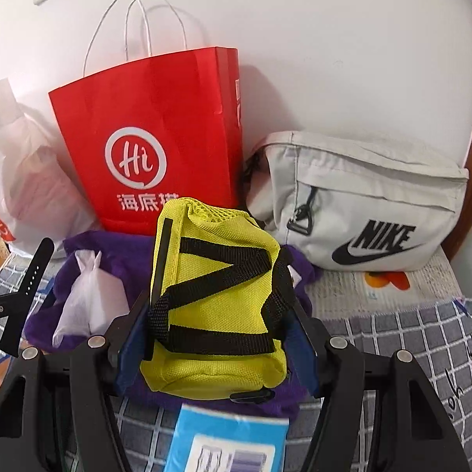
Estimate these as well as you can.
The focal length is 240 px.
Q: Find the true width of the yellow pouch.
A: ~2.3 inches.
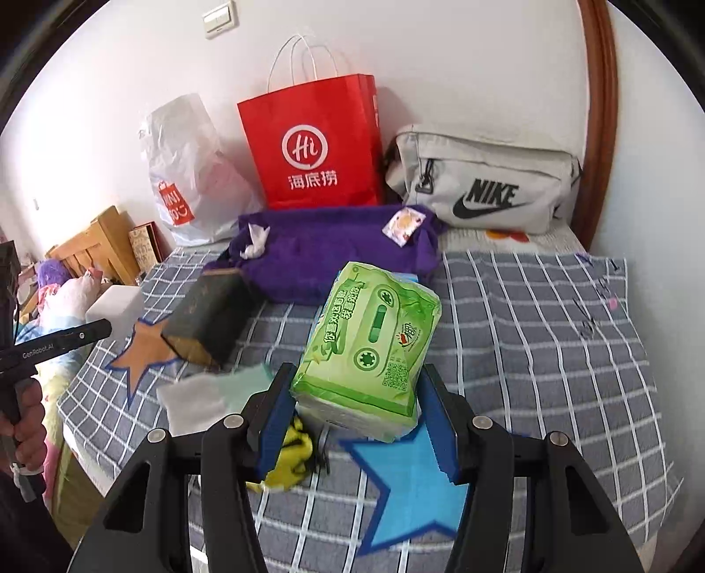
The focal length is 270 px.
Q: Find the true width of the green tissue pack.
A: ~1.9 inches.
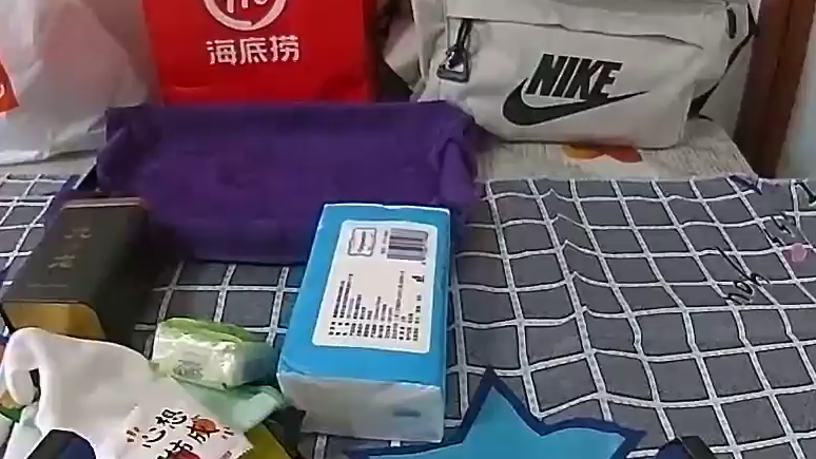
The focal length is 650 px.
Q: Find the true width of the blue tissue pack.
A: ~3.5 inches.
